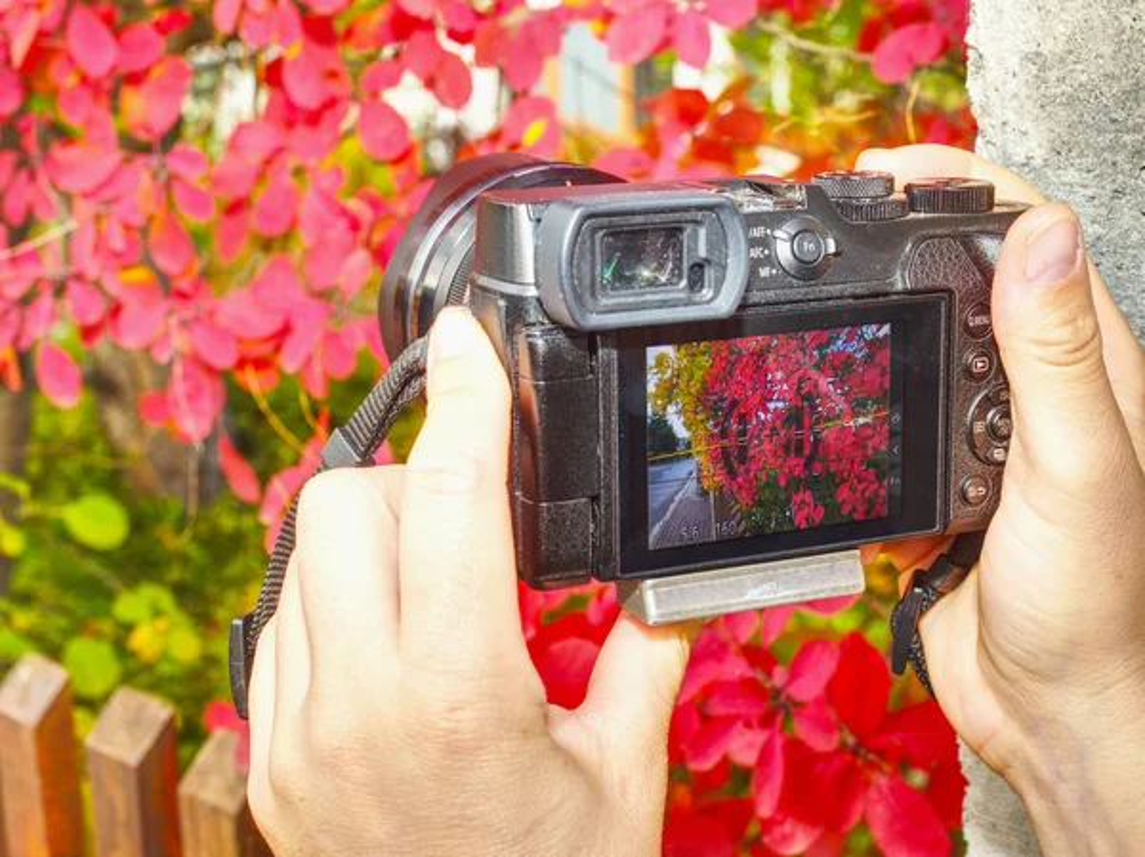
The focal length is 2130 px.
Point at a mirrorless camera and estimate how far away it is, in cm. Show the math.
Pixel: (724, 367)
Edges: (380, 310), (1010, 418)
Size in the image = √((1010 - 380)² + (418 - 310)²) = 639 px
True size ≈ 14.1 cm
Depth = focal length · true size / size in the image = 2130 · 14.1 / 639 = 47.0 cm
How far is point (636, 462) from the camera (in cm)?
46.0
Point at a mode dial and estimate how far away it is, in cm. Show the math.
Pixel: (855, 184)
Edges: (811, 180), (894, 184)
Size in the image = √((894 - 811)² + (184 - 180)²) = 83 px
True size ≈ 1.9 cm
Depth = focal length · true size / size in the image = 2130 · 1.9 / 83 = 48.8 cm
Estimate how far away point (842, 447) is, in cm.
48.0
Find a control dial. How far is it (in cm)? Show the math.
Pixel: (951, 195)
Edges: (907, 195), (993, 197)
Size in the image = √((993 - 907)² + (197 - 195)²) = 86 px
True size ≈ 2.0 cm
Depth = focal length · true size / size in the image = 2130 · 2.0 / 86 = 49.5 cm
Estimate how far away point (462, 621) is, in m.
0.417
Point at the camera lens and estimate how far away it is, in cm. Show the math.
Pixel: (453, 239)
Edges: (378, 321), (531, 157)
Size in the image = √((531 - 378)² + (321 - 157)²) = 224 px
True size ≈ 5.5 cm
Depth = focal length · true size / size in the image = 2130 · 5.5 / 224 = 52.3 cm
